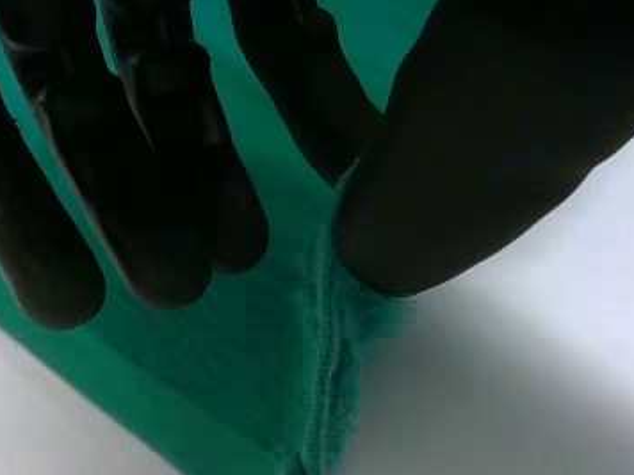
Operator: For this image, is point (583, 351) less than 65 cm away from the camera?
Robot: yes
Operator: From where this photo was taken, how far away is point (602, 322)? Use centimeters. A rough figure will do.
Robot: Estimated at 26 cm.
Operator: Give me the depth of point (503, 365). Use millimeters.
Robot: Its depth is about 262 mm.
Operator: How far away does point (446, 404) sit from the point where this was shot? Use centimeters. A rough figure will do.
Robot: Estimated at 26 cm.
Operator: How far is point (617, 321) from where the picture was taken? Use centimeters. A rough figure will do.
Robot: Roughly 26 cm from the viewpoint.
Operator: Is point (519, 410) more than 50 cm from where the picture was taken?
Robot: no
